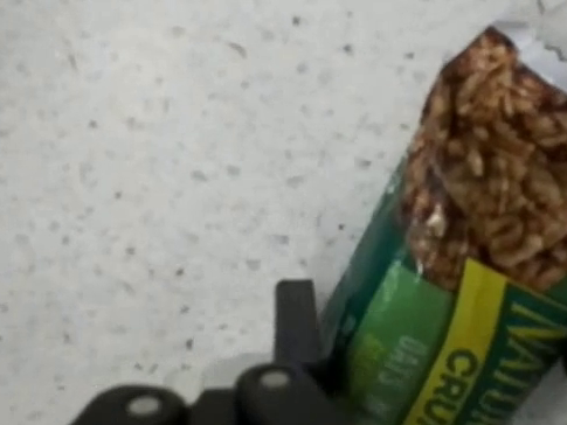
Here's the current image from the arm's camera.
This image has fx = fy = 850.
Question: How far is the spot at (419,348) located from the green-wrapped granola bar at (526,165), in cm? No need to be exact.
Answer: 4 cm

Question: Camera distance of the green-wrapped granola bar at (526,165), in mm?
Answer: 139 mm

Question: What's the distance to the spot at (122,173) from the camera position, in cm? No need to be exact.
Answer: 18 cm

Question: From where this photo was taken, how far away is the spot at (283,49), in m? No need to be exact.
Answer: 0.16 m

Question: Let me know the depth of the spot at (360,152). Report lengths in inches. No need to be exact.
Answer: 7 in

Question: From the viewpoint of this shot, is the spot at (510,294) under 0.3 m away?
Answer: yes

